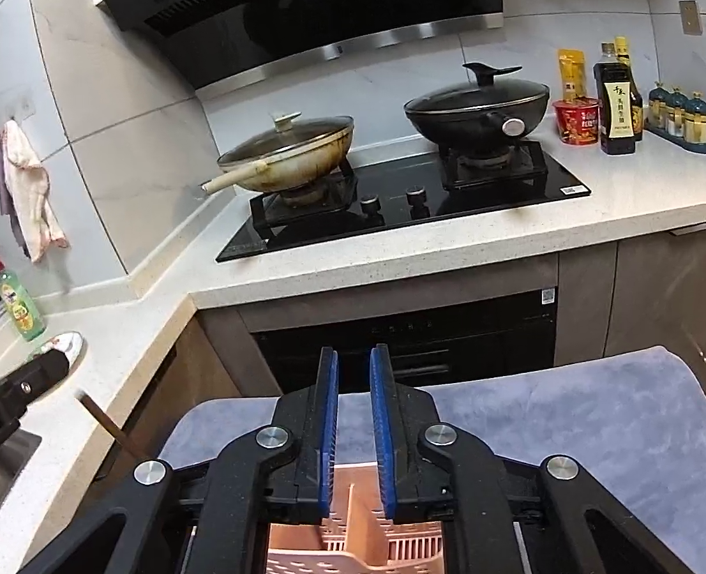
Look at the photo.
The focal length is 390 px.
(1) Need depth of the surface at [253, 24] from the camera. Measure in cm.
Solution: 80.9 centimeters
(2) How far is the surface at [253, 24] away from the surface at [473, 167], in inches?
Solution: 25.5 inches
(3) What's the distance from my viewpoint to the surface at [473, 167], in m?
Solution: 0.813 meters
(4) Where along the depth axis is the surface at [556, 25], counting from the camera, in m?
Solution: 0.826 meters
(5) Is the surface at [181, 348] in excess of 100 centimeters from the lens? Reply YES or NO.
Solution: NO
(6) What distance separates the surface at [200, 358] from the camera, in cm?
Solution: 73.5 centimeters
